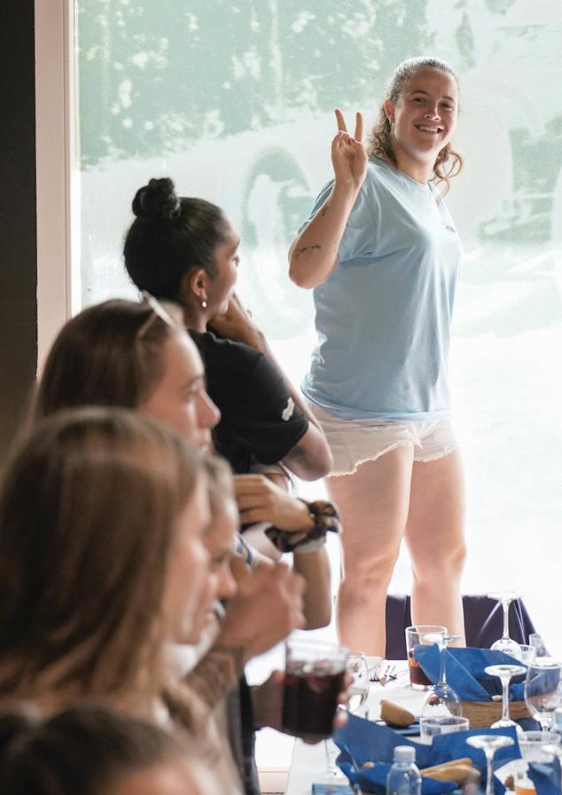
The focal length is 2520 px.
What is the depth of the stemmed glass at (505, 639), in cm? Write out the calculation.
Endpoints: (503, 591), (506, 654)
Physical size ≈ 9.2 cm
Size in the image = √((506 − 503)² + (654 − 591)²) = 63 px
Distance from the camera = focal length × physical size ÷ size in the image = 2520 × 9.2 ÷ 63 = 368.0 cm
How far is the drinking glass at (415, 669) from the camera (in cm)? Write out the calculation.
Endpoints: (423, 625), (426, 687)
Physical size ≈ 9.0 cm
Size in the image = √((426 − 423)² + (687 − 625)²) = 62 px
Distance from the camera = focal length × physical size ÷ size in the image = 2520 × 9.0 ÷ 62 = 365.8 cm
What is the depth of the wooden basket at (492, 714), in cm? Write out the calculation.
Endpoints: (461, 715), (529, 712)
Physical size ≈ 9.0 cm
Size in the image = √((529 − 461)² + (715 − 712)²) = 68 px
Distance from the camera = focal length × physical size ÷ size in the image = 2520 × 9.0 ÷ 68 = 333.5 cm
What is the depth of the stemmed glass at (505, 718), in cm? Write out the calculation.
Endpoints: (504, 664), (498, 728)
Physical size ≈ 8.4 cm
Size in the image = √((504 − 498)² + (728 − 664)²) = 64 px
Distance from the camera = focal length × physical size ÷ size in the image = 2520 × 8.4 ÷ 64 = 330.8 cm
